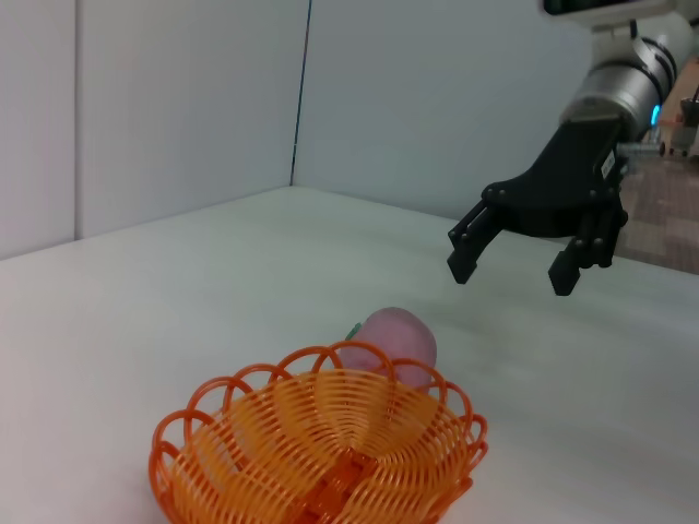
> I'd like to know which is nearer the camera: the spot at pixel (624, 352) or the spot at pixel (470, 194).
spot at pixel (624, 352)
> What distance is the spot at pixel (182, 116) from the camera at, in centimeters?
77.2
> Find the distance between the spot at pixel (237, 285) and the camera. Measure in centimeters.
61.9
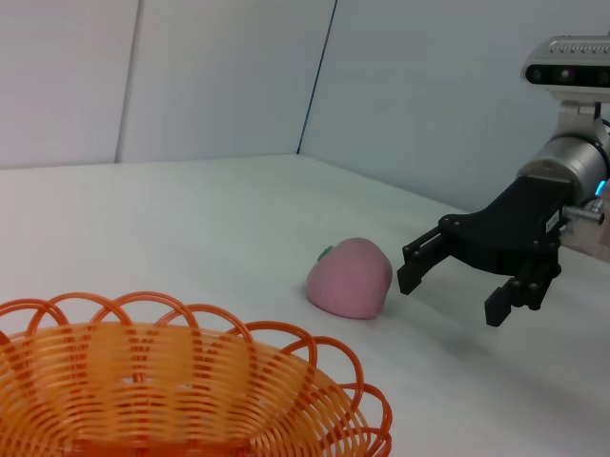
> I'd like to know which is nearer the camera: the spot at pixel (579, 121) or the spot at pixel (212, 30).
spot at pixel (579, 121)
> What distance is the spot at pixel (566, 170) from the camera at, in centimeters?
44.7
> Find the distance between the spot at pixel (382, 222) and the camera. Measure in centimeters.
76.8
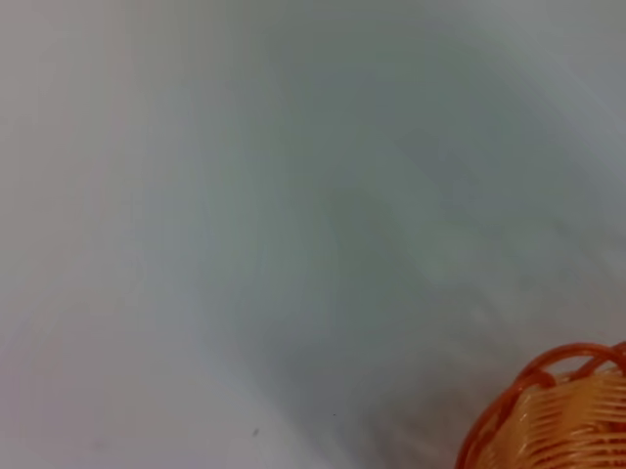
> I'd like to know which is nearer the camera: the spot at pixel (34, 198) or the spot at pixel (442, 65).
spot at pixel (34, 198)
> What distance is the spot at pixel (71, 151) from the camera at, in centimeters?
25.0
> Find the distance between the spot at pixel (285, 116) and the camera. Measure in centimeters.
26.1
